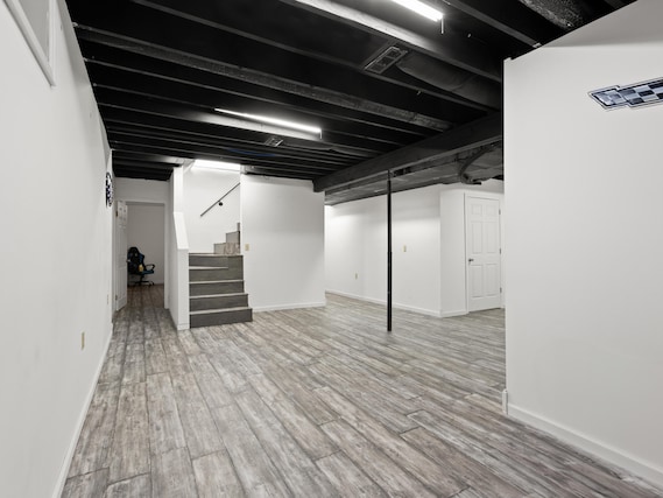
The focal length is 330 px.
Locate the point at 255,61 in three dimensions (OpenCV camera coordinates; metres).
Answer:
(-0.56, -1.37, 2.42)

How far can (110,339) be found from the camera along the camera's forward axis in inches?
168

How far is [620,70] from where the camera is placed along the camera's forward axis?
6.29 feet

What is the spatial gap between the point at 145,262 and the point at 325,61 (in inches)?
395

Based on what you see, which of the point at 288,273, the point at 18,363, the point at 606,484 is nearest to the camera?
the point at 18,363

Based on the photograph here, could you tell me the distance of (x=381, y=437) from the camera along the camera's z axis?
2.17 m

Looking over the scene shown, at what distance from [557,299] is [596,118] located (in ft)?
3.75

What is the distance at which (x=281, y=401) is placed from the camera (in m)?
2.69

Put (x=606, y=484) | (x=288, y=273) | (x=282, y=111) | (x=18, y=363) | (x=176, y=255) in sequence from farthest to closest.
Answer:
(x=288, y=273)
(x=176, y=255)
(x=282, y=111)
(x=606, y=484)
(x=18, y=363)

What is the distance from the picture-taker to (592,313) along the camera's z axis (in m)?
2.04

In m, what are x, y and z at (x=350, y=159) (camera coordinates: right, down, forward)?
(0.29, -1.42, 5.23)

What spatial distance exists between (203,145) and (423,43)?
10.4 ft

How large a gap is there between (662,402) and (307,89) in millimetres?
3148

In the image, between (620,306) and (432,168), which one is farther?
(432,168)

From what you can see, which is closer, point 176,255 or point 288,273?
point 176,255

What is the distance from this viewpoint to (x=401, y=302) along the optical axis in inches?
270

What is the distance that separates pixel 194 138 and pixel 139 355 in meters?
2.64

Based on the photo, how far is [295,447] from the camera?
6.84 ft

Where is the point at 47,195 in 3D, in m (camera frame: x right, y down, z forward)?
(-1.28, -0.24, 1.49)

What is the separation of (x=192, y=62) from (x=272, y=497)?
9.10 ft

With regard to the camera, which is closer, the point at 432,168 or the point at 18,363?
the point at 18,363

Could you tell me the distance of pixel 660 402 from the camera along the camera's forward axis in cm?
178

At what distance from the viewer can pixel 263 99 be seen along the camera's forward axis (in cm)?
294
